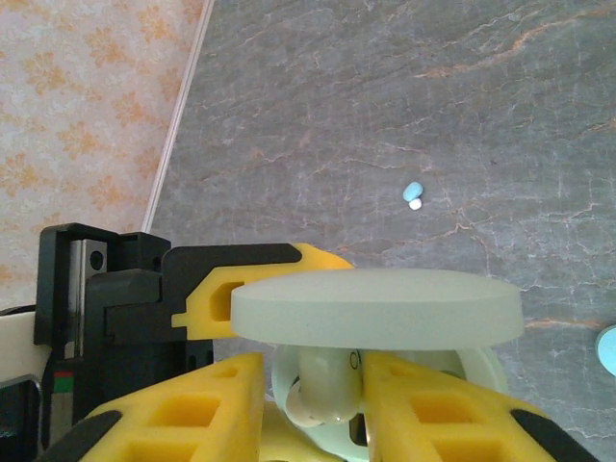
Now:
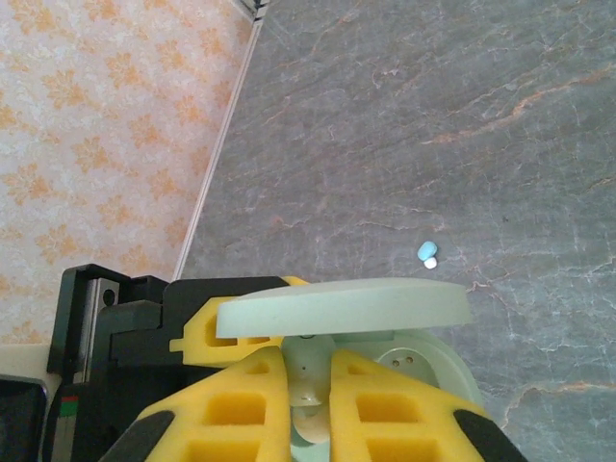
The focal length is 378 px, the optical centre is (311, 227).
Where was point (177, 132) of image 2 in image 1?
[143, 50]
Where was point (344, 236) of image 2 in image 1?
[327, 173]
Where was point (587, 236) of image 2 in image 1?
[571, 182]
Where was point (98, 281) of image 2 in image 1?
[83, 242]
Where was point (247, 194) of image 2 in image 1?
[225, 125]
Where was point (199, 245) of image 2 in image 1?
[174, 178]
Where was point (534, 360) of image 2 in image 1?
hidden
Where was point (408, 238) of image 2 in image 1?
[394, 177]
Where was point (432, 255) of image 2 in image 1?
[417, 196]
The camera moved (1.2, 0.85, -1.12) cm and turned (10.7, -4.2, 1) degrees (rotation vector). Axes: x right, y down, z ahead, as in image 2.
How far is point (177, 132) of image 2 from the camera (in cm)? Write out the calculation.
In image 1: (143, 50)
Lens distortion: small
Without the rotation = (143, 50) rotated by (-10.7, 4.2, -1) degrees = (182, 136)
Shift in x = 182 - 177 = 5 px, too small to triangulate
Estimated depth ≈ 67.7 cm
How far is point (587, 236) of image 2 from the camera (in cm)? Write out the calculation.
In image 1: (571, 182)
Lens distortion: small
Without the rotation = (571, 182) rotated by (-10.7, 4.2, -1) degrees = (612, 247)
Shift in x = 612 - 587 = 25 px
Pixels from centre = 612 - 311 = 301 px
Depth = (focal length * move right - pixels from centre * move ahead) / shift = (378 * 1.2 - 301 * (-1.12)) / 25 = (453.6 - (-337.12)) / 25 = 790.72 / 25 = 31.6 cm
